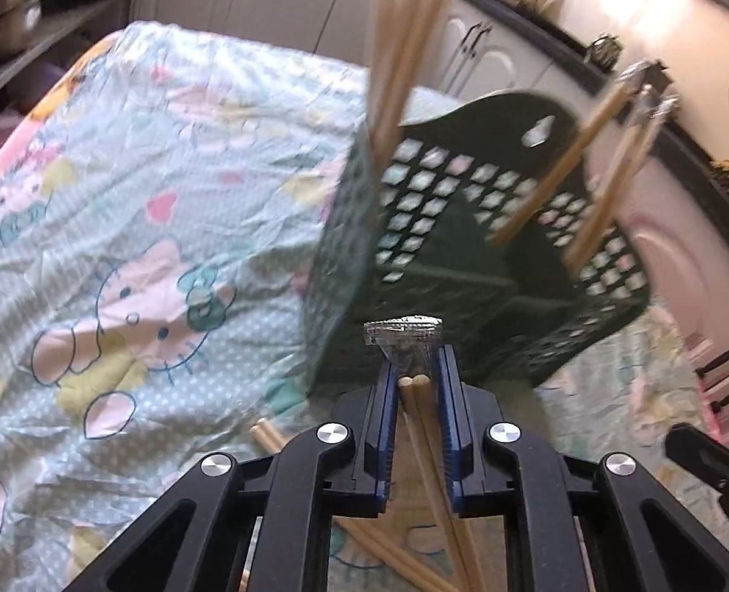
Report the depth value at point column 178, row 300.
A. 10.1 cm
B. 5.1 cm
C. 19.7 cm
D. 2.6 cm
C. 19.7 cm
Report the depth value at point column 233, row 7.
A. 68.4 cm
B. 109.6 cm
B. 109.6 cm
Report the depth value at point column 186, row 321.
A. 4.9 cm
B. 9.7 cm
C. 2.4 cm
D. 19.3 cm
D. 19.3 cm
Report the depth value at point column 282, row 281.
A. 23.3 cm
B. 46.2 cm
A. 23.3 cm
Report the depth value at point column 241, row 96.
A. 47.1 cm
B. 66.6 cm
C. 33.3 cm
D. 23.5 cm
C. 33.3 cm
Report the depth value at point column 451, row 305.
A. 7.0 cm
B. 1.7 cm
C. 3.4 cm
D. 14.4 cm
D. 14.4 cm
